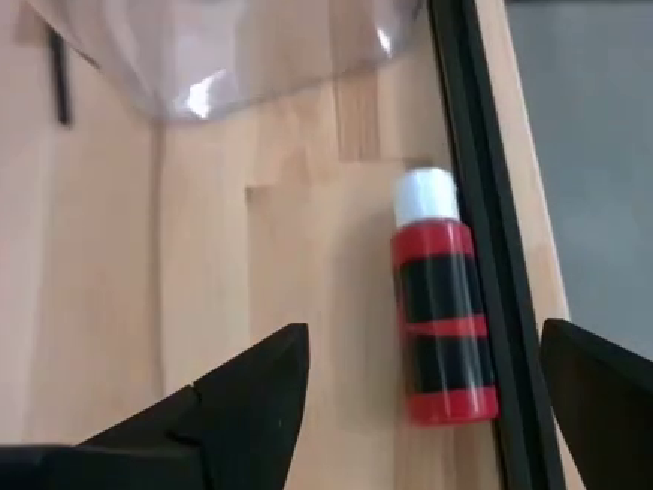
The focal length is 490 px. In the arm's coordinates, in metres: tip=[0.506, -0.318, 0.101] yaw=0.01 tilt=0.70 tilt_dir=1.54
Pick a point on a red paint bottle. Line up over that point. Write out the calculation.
Red paint bottle: at (444, 335)
Going straight down, the gripper lands at: (409, 387)
Gap right in the picture: about 0.012 m
Gap up in the picture: about 0.018 m
Picture right, in the arm's axes = (cos(yaw), sin(yaw)) = (cos(0.01), sin(0.01)) = (1.000, 0.010)
Picture up, in the arm's axes = (-sin(yaw), cos(yaw)) = (-0.010, 1.000)
Move = gap right * picture right + gap up * picture up = 0.012 * (1.000, 0.010) + 0.018 * (-0.010, 1.000) = (0.012, 0.018) m
New position = tip + move = (0.506, -0.318) + (0.012, 0.018) = (0.518, -0.300) m
Distance to move = sqrt(0.012^2 + 0.018^2) = 0.022 m
Lined up before moving (within 0.02 m)? 0.022 >= 0.02, so no
